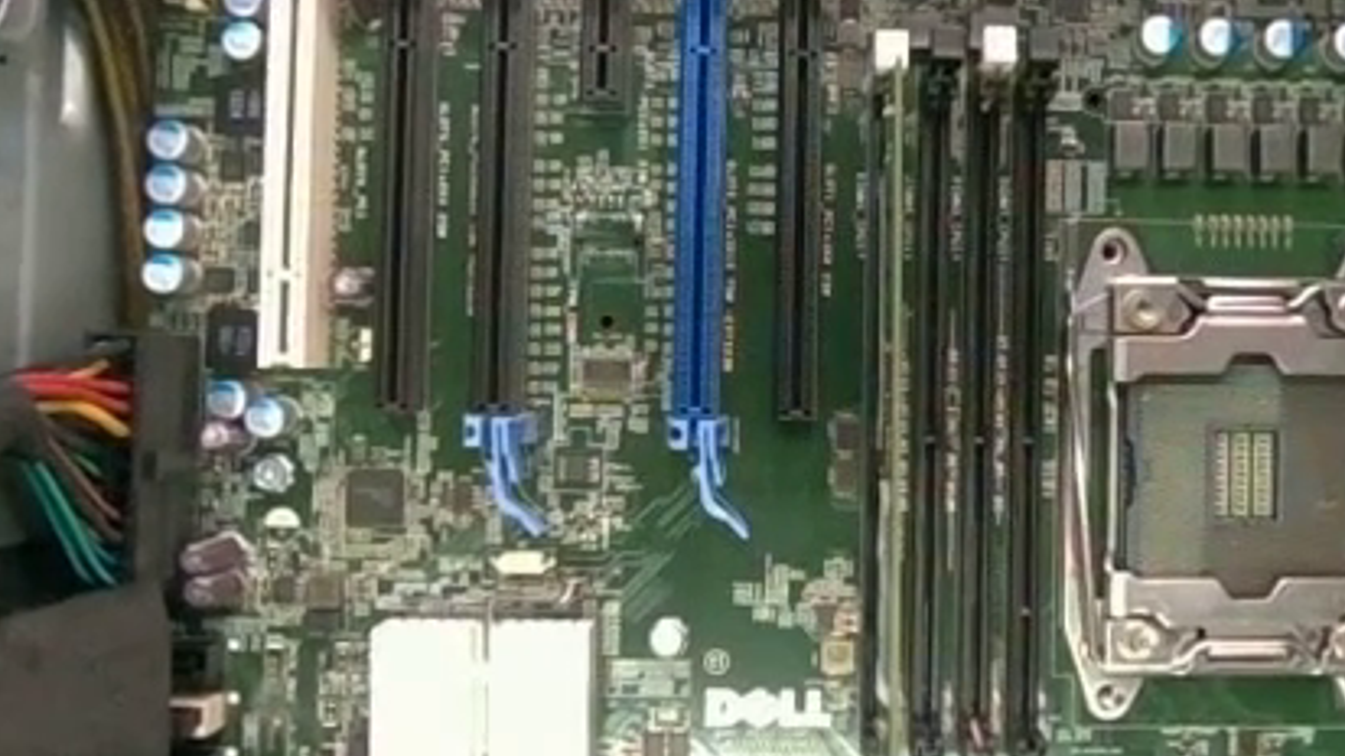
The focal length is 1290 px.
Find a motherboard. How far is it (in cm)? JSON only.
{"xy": [910, 275], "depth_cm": 27.3}
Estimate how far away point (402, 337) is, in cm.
26.5
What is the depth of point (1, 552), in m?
0.235
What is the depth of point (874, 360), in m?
0.273
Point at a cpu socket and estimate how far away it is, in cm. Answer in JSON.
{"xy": [1242, 470], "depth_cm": 27.3}
